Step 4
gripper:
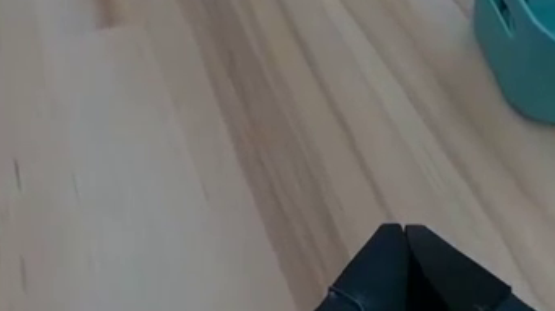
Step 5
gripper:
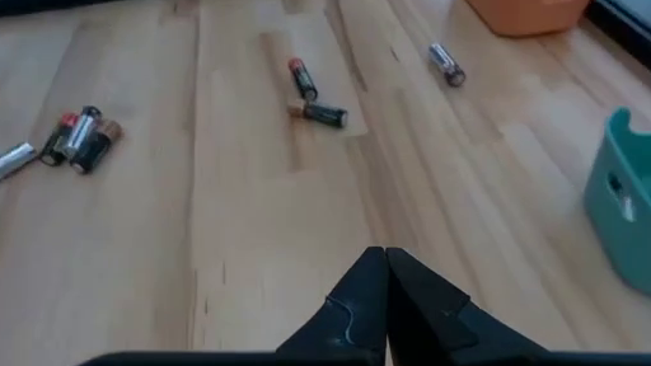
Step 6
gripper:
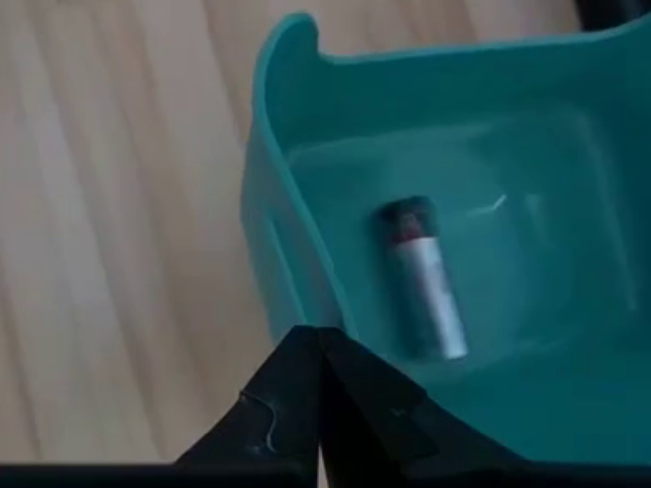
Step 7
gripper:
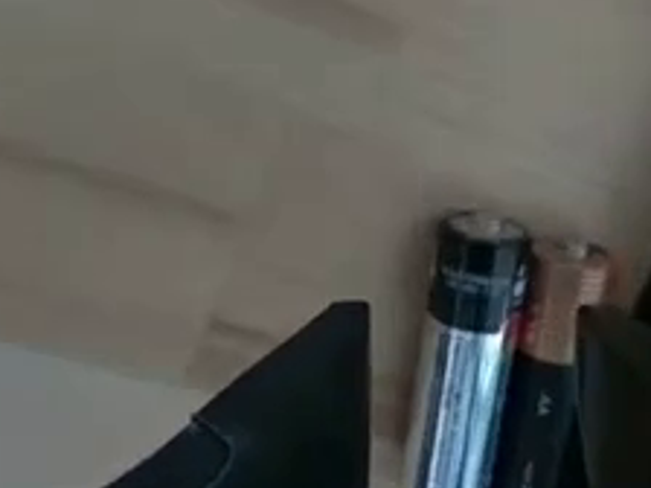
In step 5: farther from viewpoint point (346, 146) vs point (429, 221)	Point (346, 146).
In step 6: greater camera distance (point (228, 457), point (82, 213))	Point (82, 213).
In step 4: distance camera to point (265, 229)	22.0 cm.
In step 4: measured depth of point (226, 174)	23.5 cm.
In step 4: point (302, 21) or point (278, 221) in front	Point (278, 221).
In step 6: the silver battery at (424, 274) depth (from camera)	19.4 cm.
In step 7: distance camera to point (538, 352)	14.8 cm.
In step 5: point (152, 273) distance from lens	25.1 cm.
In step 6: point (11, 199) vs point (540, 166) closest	Point (11, 199).
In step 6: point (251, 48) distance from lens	18.8 cm.
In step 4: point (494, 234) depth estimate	21.0 cm.
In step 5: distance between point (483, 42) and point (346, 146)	19.0 cm.
